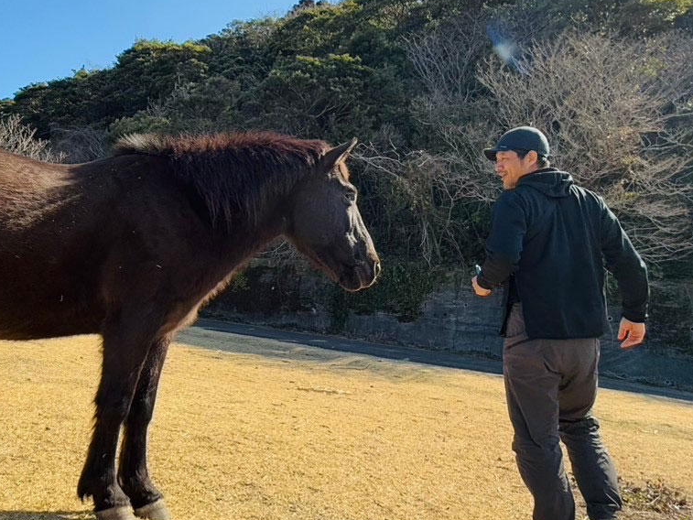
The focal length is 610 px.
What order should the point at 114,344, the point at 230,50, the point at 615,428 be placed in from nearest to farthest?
the point at 114,344
the point at 615,428
the point at 230,50

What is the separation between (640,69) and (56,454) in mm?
18468

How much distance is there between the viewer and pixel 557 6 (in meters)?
22.5

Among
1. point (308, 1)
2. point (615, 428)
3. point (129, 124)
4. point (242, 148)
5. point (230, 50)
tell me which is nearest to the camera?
point (242, 148)

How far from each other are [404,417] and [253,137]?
412 cm

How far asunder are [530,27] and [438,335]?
1222 centimetres

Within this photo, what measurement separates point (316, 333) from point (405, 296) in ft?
9.15

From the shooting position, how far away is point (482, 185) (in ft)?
57.1

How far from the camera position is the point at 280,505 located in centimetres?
345

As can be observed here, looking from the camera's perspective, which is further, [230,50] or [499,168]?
[230,50]

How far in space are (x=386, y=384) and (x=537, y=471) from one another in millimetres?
6251

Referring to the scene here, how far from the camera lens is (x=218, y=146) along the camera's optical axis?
11.3 ft

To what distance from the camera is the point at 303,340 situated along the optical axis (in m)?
16.1

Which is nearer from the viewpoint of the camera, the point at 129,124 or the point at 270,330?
the point at 270,330

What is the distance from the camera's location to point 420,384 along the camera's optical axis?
393 inches

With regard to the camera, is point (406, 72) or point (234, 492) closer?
point (234, 492)

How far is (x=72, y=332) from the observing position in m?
3.08

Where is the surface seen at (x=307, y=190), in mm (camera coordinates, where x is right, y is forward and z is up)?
(-250, 3588, 410)

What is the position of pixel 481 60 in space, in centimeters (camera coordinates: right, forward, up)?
(453, 2199, 694)

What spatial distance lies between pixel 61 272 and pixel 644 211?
15409 millimetres

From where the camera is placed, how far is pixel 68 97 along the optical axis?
3218 centimetres

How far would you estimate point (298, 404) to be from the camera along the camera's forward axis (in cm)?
682

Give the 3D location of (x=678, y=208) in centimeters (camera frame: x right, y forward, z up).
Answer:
(784, 1612, 128)
